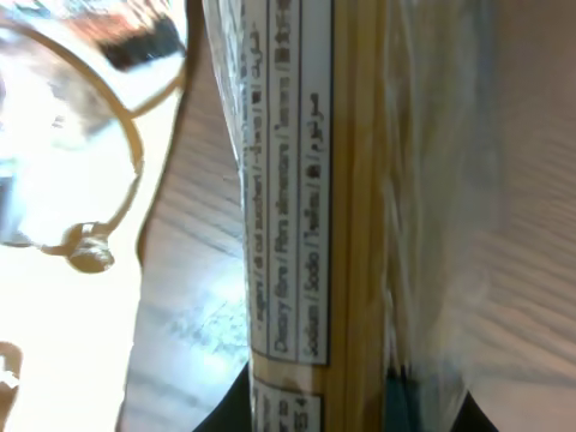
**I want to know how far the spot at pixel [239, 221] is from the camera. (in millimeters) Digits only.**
179

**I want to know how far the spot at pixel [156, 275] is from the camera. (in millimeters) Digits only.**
185

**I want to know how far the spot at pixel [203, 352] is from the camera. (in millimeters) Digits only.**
187

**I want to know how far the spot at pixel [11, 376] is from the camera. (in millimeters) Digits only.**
185

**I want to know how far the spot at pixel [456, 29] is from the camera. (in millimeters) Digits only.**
164

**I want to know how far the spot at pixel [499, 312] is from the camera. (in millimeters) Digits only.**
177

